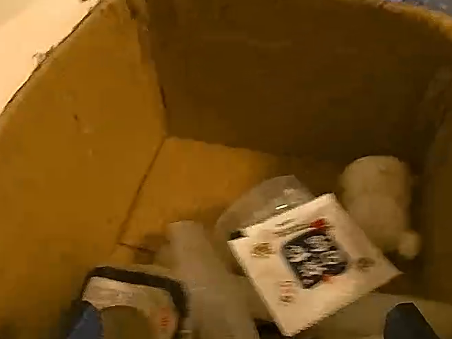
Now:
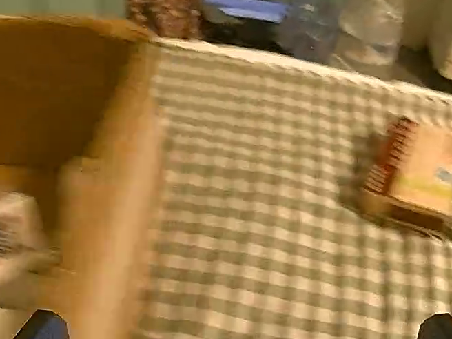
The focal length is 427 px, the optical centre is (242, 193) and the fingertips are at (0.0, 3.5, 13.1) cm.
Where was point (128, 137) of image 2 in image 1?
out of view
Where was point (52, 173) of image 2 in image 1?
[329, 168]
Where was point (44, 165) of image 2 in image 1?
[303, 153]
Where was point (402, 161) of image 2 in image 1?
out of view
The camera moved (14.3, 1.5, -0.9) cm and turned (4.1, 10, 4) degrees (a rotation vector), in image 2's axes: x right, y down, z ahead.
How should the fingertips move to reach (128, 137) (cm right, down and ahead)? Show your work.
In image 1: out of view, so can't triangulate
Estimated depth ≈ 18.7 cm
Right of the camera ≈ -5.2 cm
Down from the camera ≈ -2.5 cm
Offset = (right, down, depth) − fingertips = (-5.2, -2.5, 18.7) − (0.0, 3.5, 13.1) = (-5.2, -6.0, 5.6) cm
If I closed now, would that point be between the fingertips? no
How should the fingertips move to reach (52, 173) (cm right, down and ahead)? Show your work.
In image 1: (329, 168)
Lens distortion: too large to triangulate
Estimated depth ≈ 32.2 cm
Right of the camera ≈ -15.5 cm
Down from the camera ≈ -1.6 cm
Offset = (right, down, depth) − fingertips = (-15.5, -1.6, 32.2) − (0.0, 3.5, 13.1) = (-15.5, -5.1, 19.1) cm
If I closed now, would that point be between the fingertips? no
